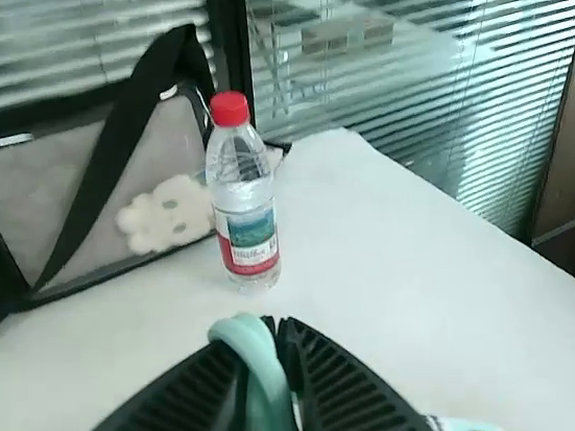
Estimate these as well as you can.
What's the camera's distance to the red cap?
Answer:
15.2 inches
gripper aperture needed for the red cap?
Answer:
1.3 inches
